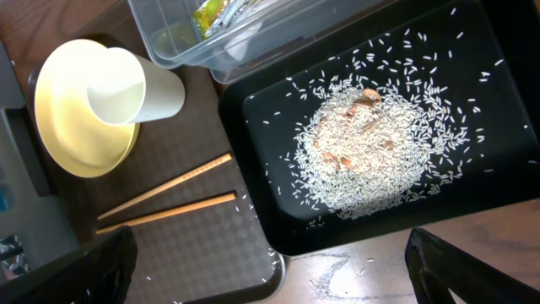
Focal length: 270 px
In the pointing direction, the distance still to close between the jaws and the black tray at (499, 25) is 18.6 cm.
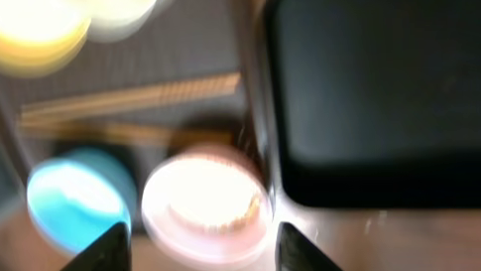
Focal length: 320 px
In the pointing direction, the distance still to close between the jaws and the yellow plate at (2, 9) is 24.6 cm.
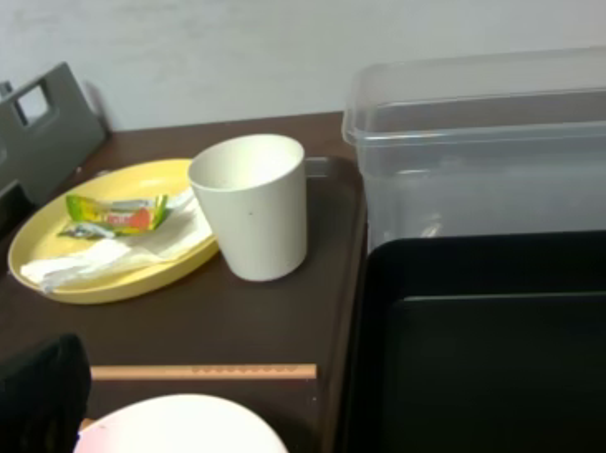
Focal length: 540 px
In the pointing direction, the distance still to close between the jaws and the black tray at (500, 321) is 18.4 cm.
